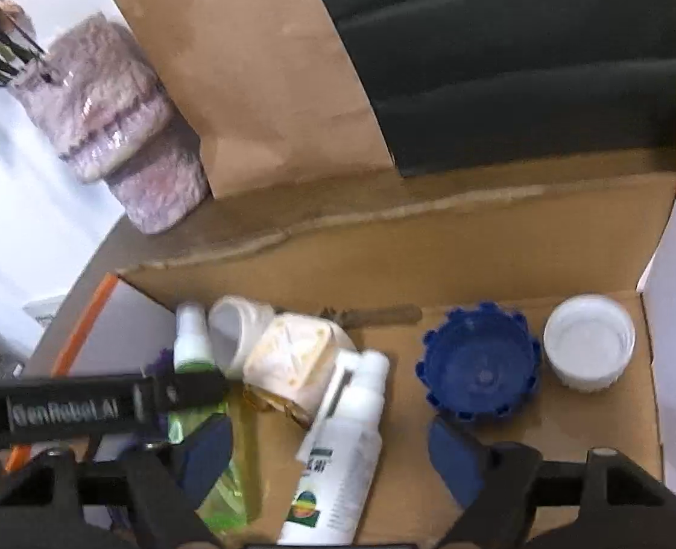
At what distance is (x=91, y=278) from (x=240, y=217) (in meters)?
0.233

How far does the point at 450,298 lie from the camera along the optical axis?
0.221m

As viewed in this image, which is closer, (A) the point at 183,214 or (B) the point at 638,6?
(B) the point at 638,6

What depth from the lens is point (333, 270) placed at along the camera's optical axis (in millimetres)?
229

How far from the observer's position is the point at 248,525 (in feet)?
0.621

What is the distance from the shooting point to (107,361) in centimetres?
25.5

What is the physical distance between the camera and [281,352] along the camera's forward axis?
0.213 m

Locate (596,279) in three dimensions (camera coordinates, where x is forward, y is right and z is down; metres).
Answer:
(0.183, 0.119, 0.000)

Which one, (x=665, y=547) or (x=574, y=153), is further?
(x=574, y=153)

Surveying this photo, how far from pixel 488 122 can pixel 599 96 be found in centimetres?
8.1

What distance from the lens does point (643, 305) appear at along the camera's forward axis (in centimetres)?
17.5

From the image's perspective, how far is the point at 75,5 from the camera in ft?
1.237

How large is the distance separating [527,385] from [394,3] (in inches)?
9.12

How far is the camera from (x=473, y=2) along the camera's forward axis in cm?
22.7

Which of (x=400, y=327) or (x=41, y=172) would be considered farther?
(x=41, y=172)

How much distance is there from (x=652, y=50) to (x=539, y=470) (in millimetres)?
267

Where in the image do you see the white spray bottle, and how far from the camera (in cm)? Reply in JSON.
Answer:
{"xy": [342, 461], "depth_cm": 16.9}

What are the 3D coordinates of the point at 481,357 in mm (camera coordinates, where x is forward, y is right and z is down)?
(184, 62, 35)
